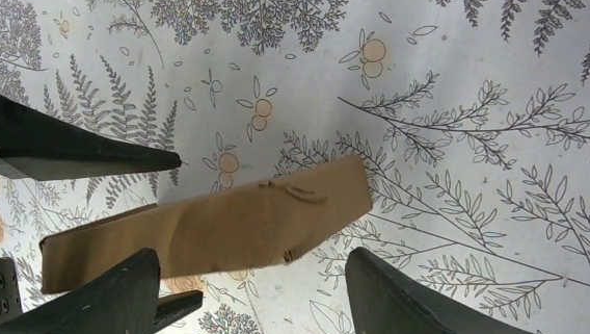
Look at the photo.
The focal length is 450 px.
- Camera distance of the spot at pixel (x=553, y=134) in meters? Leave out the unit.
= 0.178
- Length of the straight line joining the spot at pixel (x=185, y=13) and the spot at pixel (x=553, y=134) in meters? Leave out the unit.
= 0.186
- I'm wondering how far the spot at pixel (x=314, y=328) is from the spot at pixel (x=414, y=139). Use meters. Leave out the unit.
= 0.109
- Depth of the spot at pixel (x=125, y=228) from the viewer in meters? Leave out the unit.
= 0.164
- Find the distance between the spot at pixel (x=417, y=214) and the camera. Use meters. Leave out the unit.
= 0.203
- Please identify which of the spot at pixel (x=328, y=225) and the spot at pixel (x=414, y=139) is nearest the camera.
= spot at pixel (x=328, y=225)
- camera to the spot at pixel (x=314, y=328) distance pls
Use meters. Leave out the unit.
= 0.231
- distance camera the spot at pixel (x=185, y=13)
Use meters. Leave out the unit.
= 0.248
